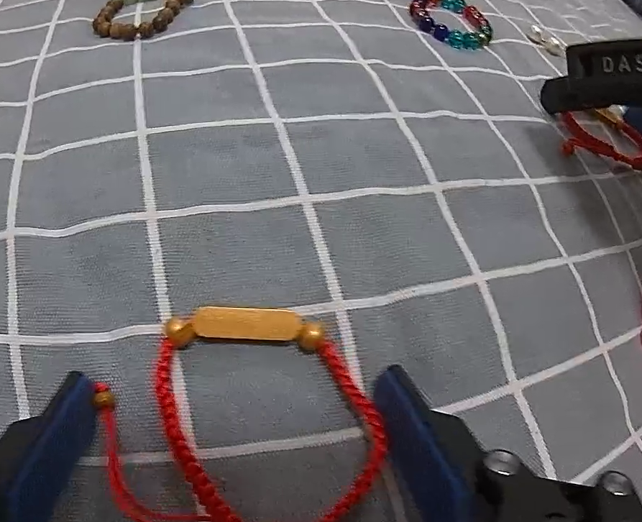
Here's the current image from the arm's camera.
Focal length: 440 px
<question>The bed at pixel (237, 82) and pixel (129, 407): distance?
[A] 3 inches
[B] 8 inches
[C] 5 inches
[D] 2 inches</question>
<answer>[C] 5 inches</answer>
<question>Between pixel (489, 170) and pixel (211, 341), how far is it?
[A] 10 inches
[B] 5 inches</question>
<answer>[B] 5 inches</answer>
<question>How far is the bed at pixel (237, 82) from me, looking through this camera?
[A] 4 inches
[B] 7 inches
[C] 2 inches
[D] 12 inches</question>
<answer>[B] 7 inches</answer>
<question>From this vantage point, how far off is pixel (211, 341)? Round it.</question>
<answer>5 inches</answer>
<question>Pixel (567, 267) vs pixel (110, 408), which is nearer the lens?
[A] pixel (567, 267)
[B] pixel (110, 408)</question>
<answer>[B] pixel (110, 408)</answer>
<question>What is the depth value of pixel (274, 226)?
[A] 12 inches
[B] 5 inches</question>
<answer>[B] 5 inches</answer>
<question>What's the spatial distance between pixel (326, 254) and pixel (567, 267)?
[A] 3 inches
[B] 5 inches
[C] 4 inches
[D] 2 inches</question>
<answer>[C] 4 inches</answer>
